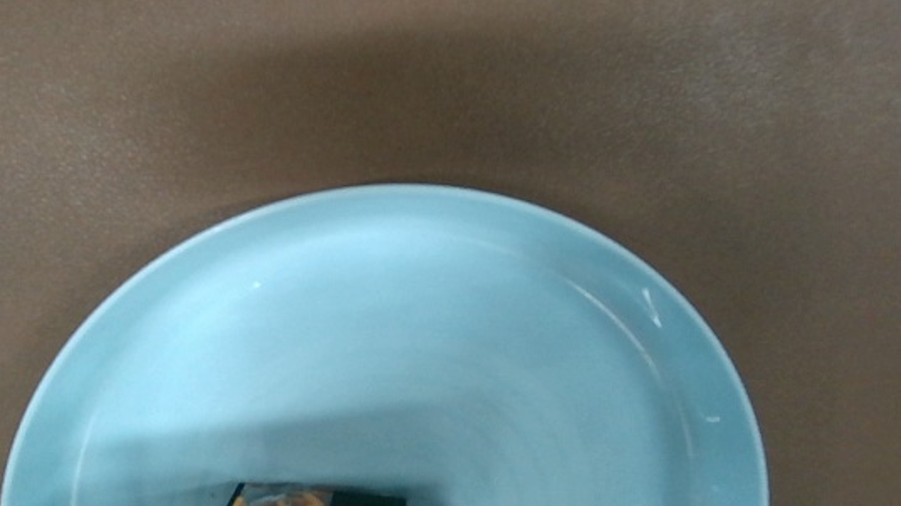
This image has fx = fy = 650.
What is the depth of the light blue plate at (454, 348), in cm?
15.0
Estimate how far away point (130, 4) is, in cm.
13.9
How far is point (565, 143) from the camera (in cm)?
15.2
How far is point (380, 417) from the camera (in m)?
0.164
